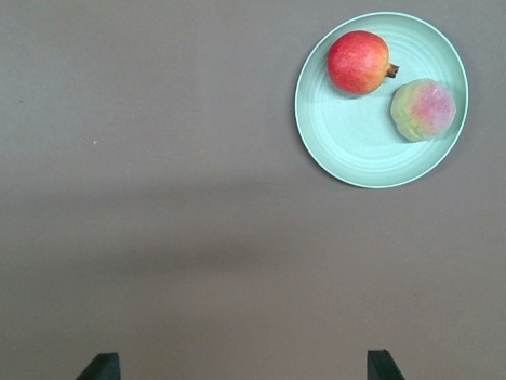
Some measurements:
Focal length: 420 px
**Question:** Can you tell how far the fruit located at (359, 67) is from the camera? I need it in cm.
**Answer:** 49.6cm.

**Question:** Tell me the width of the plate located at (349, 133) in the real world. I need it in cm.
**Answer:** 22.6cm.

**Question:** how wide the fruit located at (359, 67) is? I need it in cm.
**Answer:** 7.4cm.

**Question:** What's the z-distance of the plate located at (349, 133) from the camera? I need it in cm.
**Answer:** 57.6cm.

